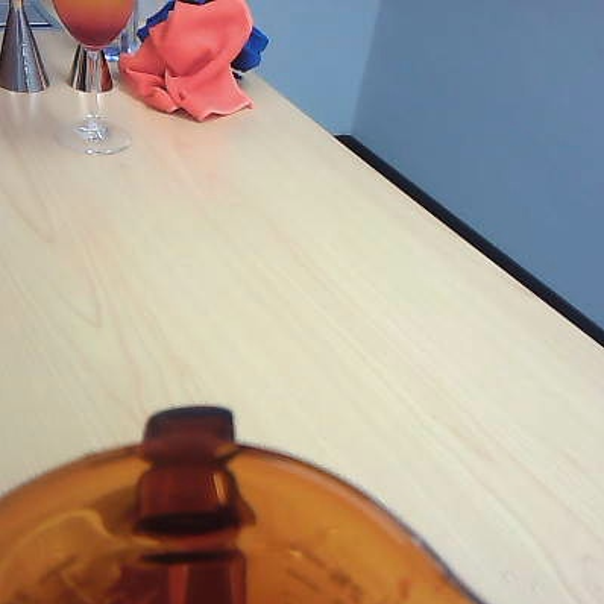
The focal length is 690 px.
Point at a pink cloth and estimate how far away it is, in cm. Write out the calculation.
Location: (179, 69)
Edge pixels: (120, 60), (231, 60)
Size in pixels = 231 − 120 = 111 px
Real size ≈ 13.3 cm
Distance = focal length × real size ÷ size in pixels = 690 × 13.3 ÷ 111 = 82.7 cm
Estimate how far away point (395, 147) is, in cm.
233.2
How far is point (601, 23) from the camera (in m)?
1.62
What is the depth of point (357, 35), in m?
2.28
